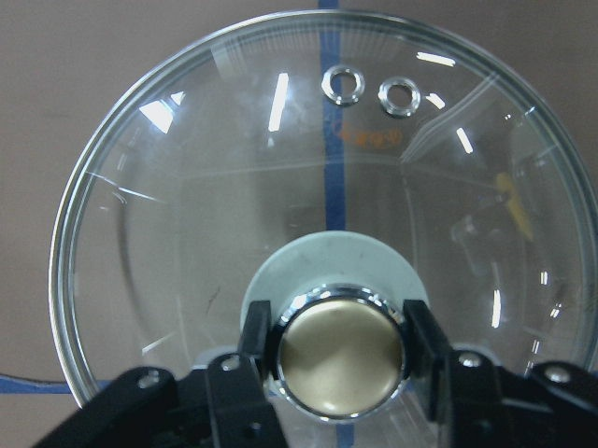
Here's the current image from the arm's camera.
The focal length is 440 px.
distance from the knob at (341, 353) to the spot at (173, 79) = 14 cm
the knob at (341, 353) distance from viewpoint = 14 cm
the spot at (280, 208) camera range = 22 cm
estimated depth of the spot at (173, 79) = 19 cm
